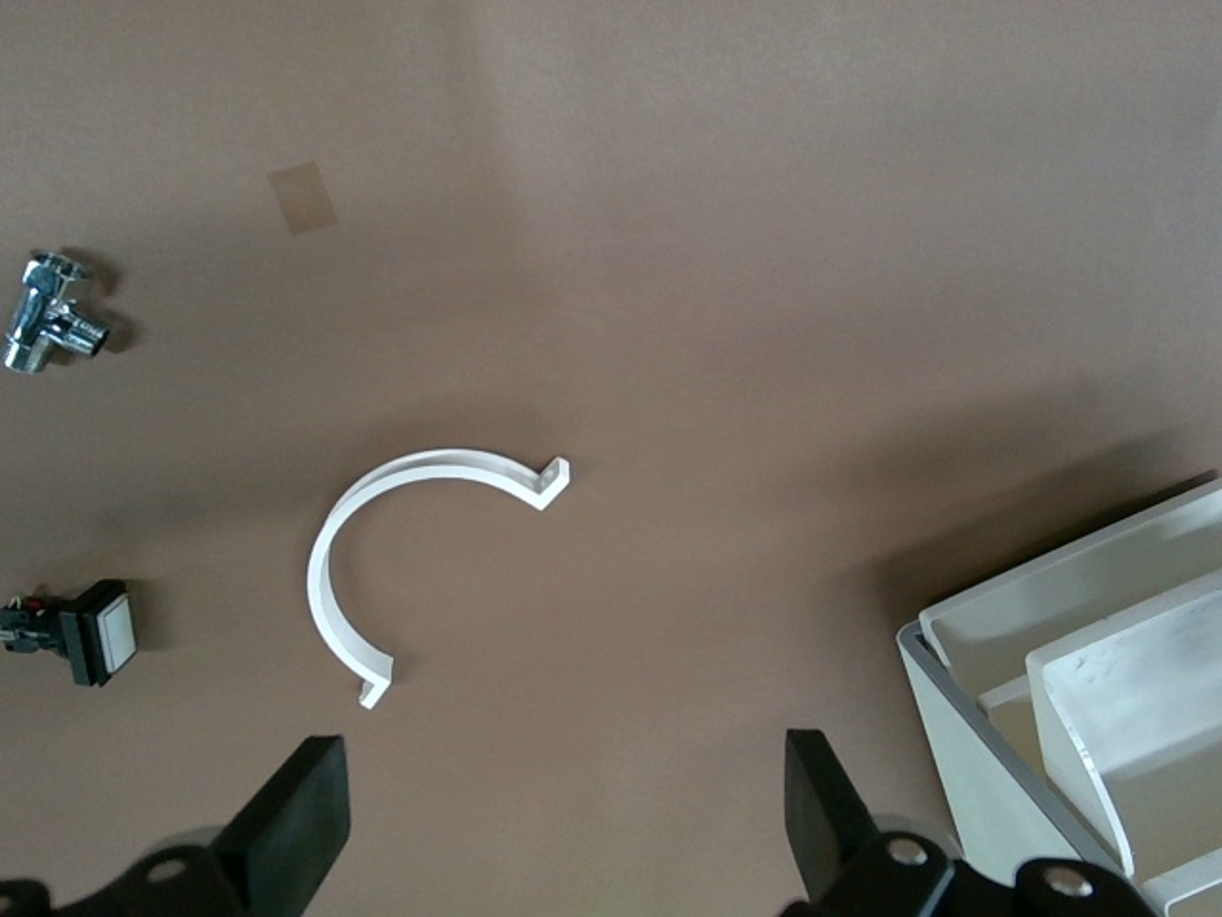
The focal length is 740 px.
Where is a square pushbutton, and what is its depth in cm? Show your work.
Location: (88, 633)
Endpoints: (60, 596), (77, 684)
Size in pixels = sqrt((77 - 60)^2 + (684 - 596)^2) = 90 px
Actual size: about 4.9 cm
Depth = focal length * actual size / size in pixels = 740 * 4.9 / 90 = 40.3 cm
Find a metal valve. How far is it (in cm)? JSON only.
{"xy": [48, 316], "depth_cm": 34.2}
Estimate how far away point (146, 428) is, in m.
0.382
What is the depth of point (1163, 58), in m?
0.396
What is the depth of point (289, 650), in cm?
44.9
